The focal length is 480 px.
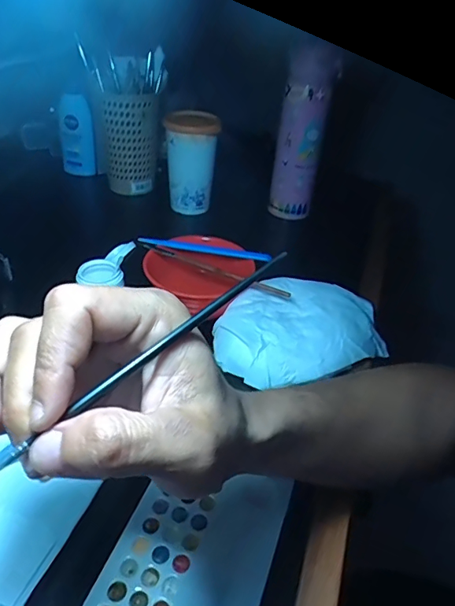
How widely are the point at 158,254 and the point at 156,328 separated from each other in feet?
1.018

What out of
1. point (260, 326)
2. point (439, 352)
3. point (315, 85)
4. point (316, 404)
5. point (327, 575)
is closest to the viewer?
point (316, 404)

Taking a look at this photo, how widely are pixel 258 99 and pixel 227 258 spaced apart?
0.313m

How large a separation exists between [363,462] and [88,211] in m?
0.681

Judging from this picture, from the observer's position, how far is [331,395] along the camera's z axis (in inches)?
11.19

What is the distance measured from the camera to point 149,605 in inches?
10.59

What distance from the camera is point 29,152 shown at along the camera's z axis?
2.661ft

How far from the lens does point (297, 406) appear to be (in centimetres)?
26.0

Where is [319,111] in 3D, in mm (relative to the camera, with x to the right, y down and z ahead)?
(118, -244, 605)

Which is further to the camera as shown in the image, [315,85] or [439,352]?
[439,352]

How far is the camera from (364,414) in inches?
11.56

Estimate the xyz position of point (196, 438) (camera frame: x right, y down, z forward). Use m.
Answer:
(-0.011, 0.050, 0.175)

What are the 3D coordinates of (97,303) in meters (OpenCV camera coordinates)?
(-0.049, 0.000, 0.179)

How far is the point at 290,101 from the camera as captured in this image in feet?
2.032

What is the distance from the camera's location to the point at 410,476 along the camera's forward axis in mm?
329

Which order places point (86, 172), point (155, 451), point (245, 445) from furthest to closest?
1. point (86, 172)
2. point (245, 445)
3. point (155, 451)

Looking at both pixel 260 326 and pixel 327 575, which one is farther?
pixel 260 326

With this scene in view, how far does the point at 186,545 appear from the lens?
295 mm

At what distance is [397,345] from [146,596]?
717 mm

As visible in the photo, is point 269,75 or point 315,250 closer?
point 269,75

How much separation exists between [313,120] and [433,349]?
49.9 centimetres

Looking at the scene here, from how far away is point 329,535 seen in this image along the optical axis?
12.35 inches

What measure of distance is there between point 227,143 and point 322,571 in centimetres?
68.9
